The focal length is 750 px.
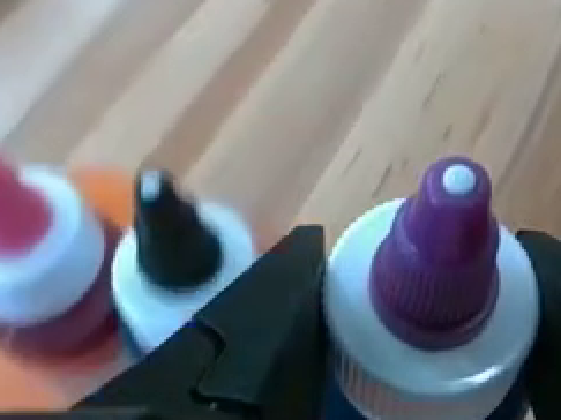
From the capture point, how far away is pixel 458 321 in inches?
3.23

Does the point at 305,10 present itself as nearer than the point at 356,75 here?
No

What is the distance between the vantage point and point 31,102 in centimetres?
29.8

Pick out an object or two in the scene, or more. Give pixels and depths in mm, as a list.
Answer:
- red-tipped bottle (1, 255): 142 mm
- black-tipped bottle (171, 255): 130 mm

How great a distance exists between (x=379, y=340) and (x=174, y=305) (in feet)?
0.188

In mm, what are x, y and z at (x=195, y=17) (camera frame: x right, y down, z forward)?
(-35, -81, 314)

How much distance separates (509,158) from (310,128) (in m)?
0.073

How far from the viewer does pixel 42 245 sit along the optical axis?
14.5 centimetres

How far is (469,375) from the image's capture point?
0.274 feet

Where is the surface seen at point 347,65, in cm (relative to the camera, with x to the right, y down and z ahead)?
(2.7, -5.7, 29.1)

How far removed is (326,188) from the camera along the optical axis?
0.862 ft

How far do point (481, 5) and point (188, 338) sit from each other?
265 millimetres

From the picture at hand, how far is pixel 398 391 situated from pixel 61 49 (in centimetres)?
26.3

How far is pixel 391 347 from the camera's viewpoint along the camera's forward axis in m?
0.086

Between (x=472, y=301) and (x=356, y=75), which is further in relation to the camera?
(x=356, y=75)

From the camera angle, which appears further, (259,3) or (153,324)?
(259,3)

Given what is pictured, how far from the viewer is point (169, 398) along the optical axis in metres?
0.062

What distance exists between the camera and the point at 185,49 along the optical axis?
0.304 m
